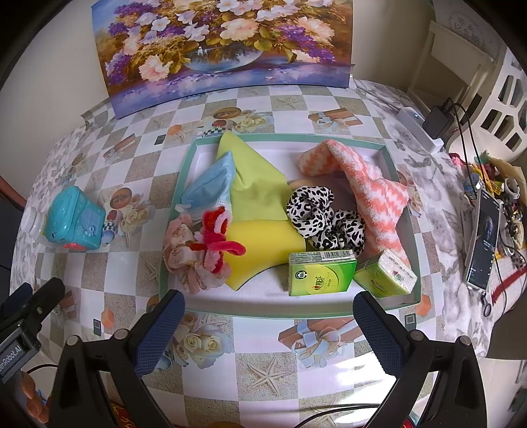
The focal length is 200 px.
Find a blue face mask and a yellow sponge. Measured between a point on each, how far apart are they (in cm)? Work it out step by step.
Blue face mask: at (210, 184), depth ≈ 20.2 cm
Yellow sponge: at (263, 247), depth ≈ 19.4 cm
Gap across the image ≈ 8.5 cm
Depth gap = 20.2 − 19.4 = 0.8 cm
Straight-line distance = √(gap across the image² + depth gap²) = √(8.5² + 0.8²) = 8.5 cm
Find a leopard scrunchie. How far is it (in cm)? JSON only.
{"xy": [319, 217], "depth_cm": 19.3}
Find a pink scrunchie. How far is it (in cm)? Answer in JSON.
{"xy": [184, 257], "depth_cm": 17.9}
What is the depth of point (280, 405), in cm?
16.4
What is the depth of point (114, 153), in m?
0.316
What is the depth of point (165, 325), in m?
0.080
